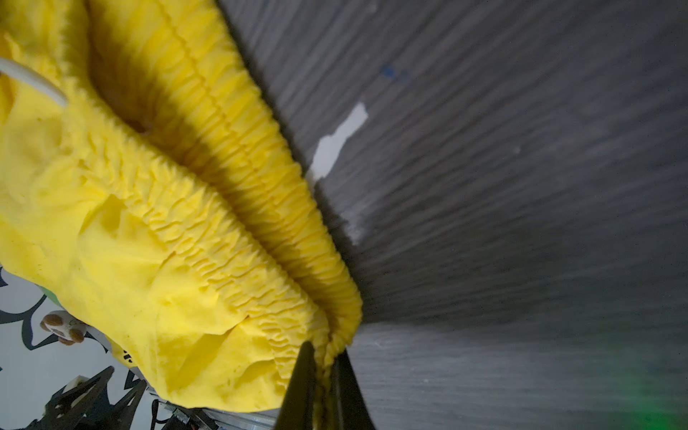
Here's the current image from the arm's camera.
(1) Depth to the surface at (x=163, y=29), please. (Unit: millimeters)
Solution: The camera is 60 millimeters from the surface at (x=163, y=29).
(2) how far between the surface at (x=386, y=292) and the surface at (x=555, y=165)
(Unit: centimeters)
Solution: Roughly 5.6 centimeters in a straight line.
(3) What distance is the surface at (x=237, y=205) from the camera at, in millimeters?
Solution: Looks like 79 millimeters.
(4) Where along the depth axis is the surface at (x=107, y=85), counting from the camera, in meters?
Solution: Looks like 0.072 meters.
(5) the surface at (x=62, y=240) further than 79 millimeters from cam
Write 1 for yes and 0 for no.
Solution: 1
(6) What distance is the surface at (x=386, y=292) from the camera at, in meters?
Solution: 0.083 meters from the camera.
